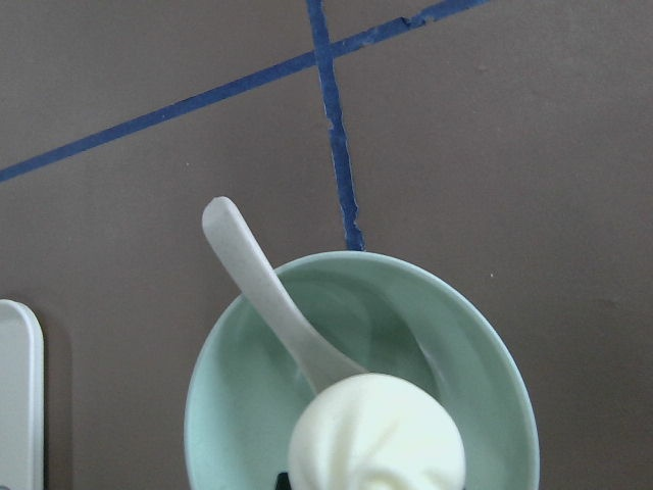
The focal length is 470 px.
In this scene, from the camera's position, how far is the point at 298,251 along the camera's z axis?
25.8 cm

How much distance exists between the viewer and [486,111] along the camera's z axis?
0.235m

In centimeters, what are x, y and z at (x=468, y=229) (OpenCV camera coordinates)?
(6.8, -0.7, 22.8)

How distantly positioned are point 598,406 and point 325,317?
123 mm

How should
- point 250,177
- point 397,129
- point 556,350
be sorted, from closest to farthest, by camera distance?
point 556,350 < point 397,129 < point 250,177

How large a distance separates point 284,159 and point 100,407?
0.186 meters

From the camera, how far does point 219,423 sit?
21.4cm

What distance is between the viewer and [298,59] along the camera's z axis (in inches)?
10.97

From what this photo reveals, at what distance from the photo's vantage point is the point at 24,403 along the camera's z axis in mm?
303

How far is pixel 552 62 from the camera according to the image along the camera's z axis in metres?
0.228

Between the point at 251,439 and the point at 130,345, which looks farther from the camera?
the point at 130,345

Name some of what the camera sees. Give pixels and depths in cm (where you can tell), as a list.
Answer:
- bowl (489, 352)
- bun (377, 432): 13.4 cm

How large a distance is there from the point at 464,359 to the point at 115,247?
0.224 metres

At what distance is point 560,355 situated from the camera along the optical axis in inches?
8.09

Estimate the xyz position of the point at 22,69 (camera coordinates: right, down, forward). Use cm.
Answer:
(-24.0, -13.6, 36.9)

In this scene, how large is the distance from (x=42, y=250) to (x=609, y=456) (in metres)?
0.350

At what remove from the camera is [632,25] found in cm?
21.8

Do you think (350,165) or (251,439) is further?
(350,165)
